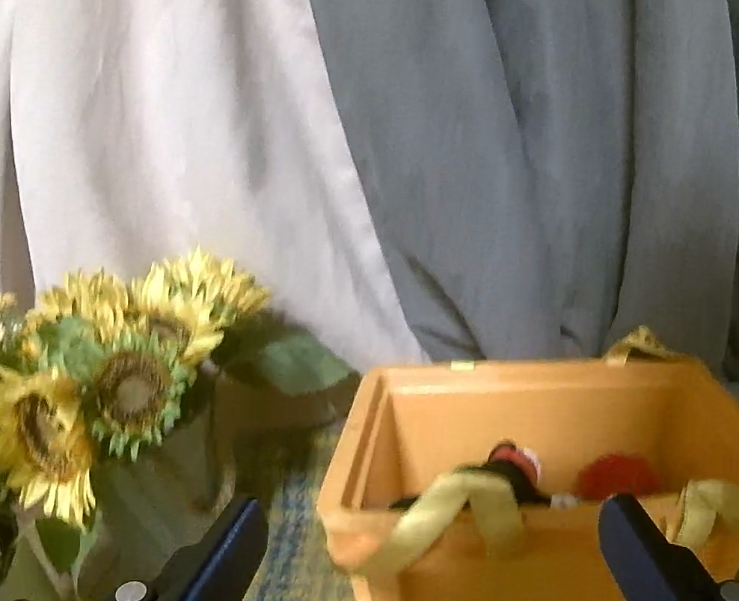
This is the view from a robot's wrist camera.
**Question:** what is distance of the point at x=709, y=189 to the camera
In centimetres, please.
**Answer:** 28.0 cm

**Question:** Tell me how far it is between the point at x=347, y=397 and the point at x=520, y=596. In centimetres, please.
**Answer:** 26.4 cm

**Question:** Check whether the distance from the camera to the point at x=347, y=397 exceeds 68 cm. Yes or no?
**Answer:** no

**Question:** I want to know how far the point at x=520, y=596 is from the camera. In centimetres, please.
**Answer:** 21.9 cm

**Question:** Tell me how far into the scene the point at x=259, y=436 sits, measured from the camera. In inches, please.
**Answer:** 18.1 in

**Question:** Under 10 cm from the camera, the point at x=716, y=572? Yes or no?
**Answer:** no

